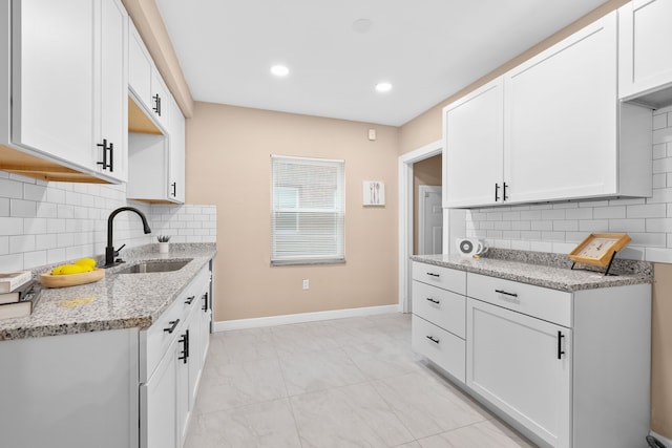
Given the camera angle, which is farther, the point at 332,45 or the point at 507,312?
the point at 332,45

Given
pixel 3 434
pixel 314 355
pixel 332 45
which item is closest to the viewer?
pixel 3 434

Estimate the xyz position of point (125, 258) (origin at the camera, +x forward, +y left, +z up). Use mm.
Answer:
(2332, 1611, -265)

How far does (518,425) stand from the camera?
1743 mm

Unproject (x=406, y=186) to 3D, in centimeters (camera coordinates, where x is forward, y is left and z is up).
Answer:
(415, -96, 51)

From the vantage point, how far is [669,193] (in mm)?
1583

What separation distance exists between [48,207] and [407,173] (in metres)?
3.62

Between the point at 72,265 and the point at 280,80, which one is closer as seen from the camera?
the point at 72,265

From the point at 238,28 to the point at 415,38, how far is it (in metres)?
1.29

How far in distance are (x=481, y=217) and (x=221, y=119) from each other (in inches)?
116

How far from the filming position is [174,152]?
2830 millimetres

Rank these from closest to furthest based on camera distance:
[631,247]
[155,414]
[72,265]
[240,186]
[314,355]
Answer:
[155,414] < [72,265] < [631,247] < [314,355] < [240,186]

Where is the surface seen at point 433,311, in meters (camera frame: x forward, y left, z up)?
(2.41, -0.77, -0.69)

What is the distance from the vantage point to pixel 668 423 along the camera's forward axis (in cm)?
158

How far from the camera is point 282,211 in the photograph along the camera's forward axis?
3.74 m

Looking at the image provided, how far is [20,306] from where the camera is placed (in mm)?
926

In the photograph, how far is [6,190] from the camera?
1.27 metres

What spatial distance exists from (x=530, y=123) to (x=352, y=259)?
99.7 inches

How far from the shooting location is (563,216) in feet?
6.86

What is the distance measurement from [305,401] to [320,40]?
2.61 m

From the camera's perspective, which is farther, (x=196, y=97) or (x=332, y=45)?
(x=196, y=97)

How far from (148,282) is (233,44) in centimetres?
191

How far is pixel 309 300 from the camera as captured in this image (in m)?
3.79
